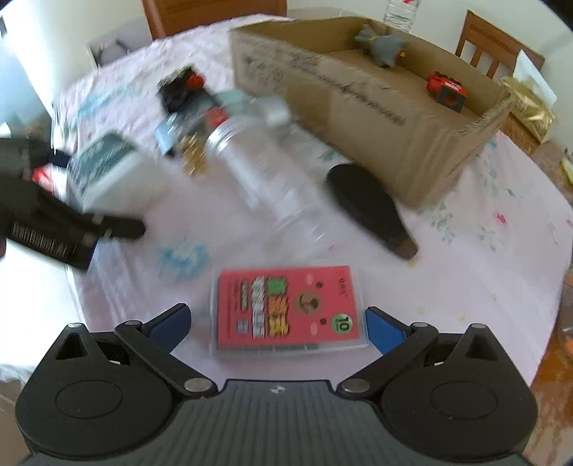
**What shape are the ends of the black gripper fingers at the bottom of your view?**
They are rounded, with smooth curved edges.

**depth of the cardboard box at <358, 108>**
Depth: 16.0 cm.

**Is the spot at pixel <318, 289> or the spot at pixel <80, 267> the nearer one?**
the spot at pixel <80, 267>

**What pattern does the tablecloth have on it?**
It has a printed pattern of colorful leaves or flowers, with plain pale areas between them.

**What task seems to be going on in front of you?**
It looks like small items scattered on the table are being picked up, perhaps to be put in the open box.

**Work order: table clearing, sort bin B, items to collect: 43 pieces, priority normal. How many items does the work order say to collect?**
43 pieces

